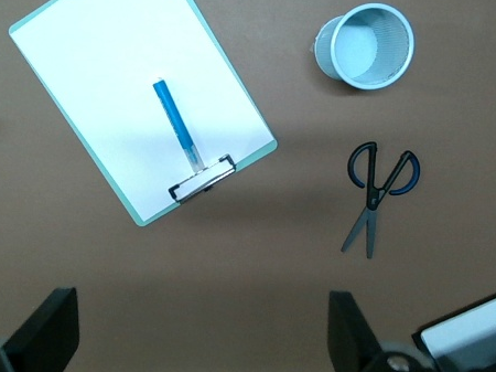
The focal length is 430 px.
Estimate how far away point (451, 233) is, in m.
0.593
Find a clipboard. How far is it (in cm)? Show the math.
Pixel: (100, 44)
Edges: (75, 131), (217, 39)
Span in the image = sqrt((217 - 75)**2 + (131 - 39)**2) = 169 px
Real span ~ 22.2 cm
Depth = focal length * real span / span in the image = 430 * 22.2 / 169 = 56.5 cm
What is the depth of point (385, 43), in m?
0.514
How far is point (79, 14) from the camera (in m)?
0.537
